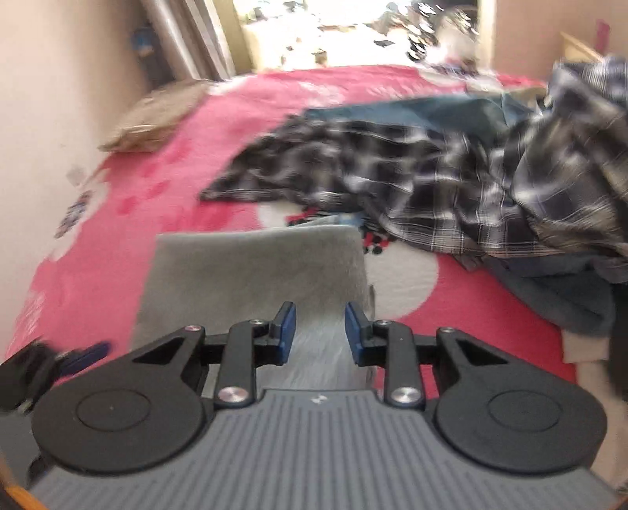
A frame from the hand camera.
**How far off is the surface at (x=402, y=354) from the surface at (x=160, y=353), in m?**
I'd say 0.069 m.

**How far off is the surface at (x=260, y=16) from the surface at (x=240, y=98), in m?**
I'd say 1.613 m.

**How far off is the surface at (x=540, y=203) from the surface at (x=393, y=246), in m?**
I'd say 0.158 m.

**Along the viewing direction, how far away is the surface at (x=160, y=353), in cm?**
I'd say 7.3 cm.

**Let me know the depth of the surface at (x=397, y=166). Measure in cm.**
I'd estimate 36.1 cm.

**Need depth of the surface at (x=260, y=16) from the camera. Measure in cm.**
It's roughly 153.4 cm from the lens.

